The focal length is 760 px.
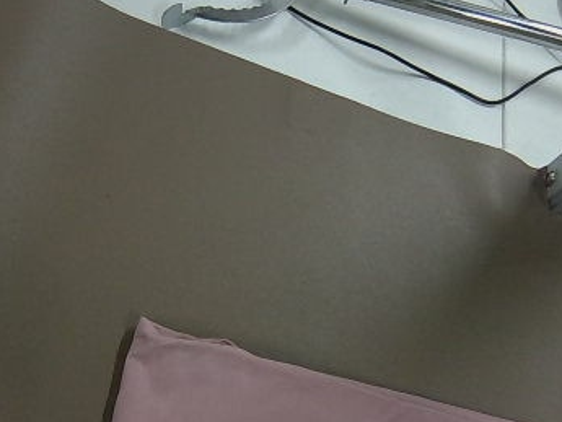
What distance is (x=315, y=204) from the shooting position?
0.407 m

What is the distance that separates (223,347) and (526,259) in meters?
0.195

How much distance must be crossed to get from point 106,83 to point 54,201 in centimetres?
7.7

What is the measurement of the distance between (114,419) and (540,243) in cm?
26.9

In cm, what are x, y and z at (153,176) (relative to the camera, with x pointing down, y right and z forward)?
(-1.7, -6.4, 38.1)

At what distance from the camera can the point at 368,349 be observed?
0.375m

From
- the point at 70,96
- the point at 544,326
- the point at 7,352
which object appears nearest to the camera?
the point at 7,352

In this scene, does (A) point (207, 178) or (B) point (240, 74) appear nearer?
(A) point (207, 178)

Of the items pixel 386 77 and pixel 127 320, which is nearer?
pixel 127 320

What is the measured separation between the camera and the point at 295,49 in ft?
2.005

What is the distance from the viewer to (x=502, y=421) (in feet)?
1.249

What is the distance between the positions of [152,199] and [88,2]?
0.410 ft

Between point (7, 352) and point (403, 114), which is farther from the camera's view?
point (403, 114)

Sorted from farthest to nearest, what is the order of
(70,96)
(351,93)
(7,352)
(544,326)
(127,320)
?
(351,93), (544,326), (70,96), (127,320), (7,352)

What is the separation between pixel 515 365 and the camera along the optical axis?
1.316 feet

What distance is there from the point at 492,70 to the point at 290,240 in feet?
1.213

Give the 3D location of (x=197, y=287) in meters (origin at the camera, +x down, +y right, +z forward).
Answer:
(0.037, -0.040, 0.359)

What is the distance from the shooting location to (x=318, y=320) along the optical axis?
0.373 m

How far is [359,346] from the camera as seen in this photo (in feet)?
1.225

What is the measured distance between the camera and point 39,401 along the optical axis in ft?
1.008

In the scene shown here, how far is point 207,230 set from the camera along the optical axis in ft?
1.233

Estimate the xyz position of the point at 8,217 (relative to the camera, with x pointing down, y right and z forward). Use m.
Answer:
(0.003, -0.124, 0.342)

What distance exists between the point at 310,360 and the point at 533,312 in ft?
0.467
